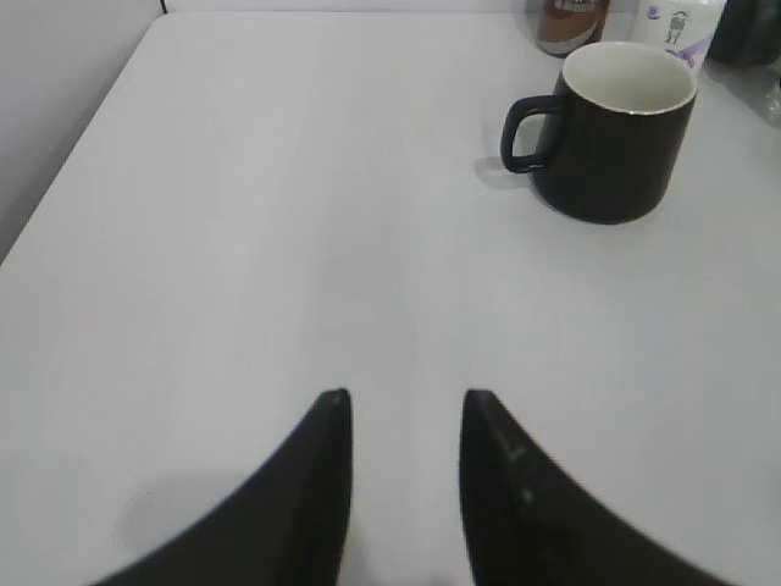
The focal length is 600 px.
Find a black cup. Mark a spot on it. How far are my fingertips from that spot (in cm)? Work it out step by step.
Where the fingertips would meet: at (404, 449), depth ≈ 12.0 cm
Black cup: at (614, 128), depth ≈ 35.5 cm
Forward = object depth - fingertip depth = 35.5 - 12.0 = 23.5 cm
Right of the fingertips ≈ 12.9 cm
Down from the fingertips ≈ -12.0 cm
Straight-line distance = √(forward² + right² + down²) = √(23.5² + 12.9² + (-12.0)²) = 29.4 cm
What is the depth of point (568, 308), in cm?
35.2
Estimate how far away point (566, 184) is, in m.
0.39
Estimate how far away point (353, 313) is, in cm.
35.1
